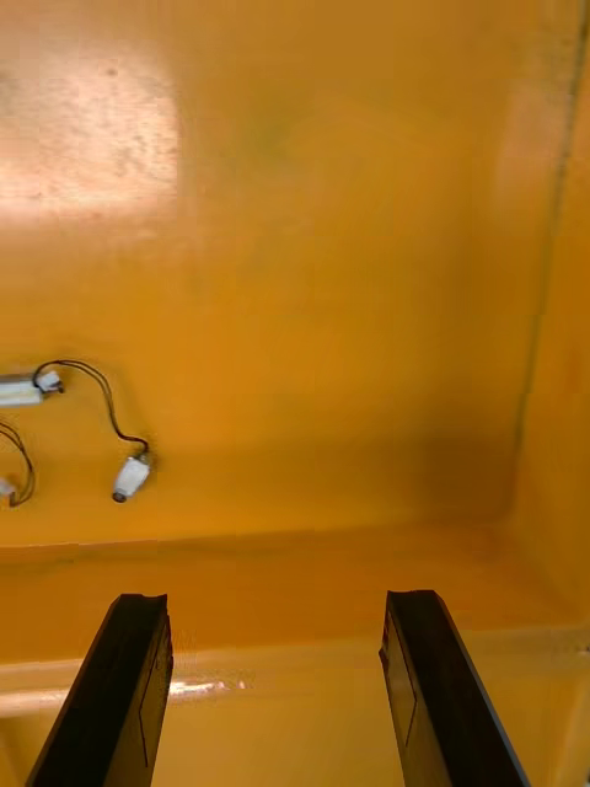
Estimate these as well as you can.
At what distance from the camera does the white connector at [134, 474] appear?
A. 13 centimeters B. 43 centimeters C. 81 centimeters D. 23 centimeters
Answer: D.
